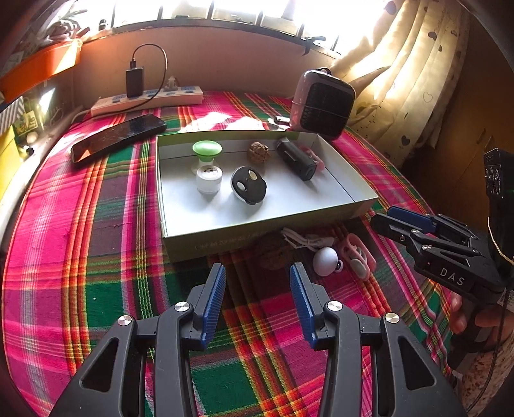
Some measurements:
If a person looks straight into the lens, is the green knob at (207, 151) on their left side relative to the white ball at (326, 261)?

No.

Consider two statements: the green knob at (207, 151) is to the right of the white ball at (326, 261), and the green knob at (207, 151) is to the left of the white ball at (326, 261). Which statement holds, the first claim or the second claim?

The second claim.

If detections are sorted by top-left-origin y in descending order, which comes first, the white ball at (326, 261) or the brown nut at (259, 152)?

The white ball.

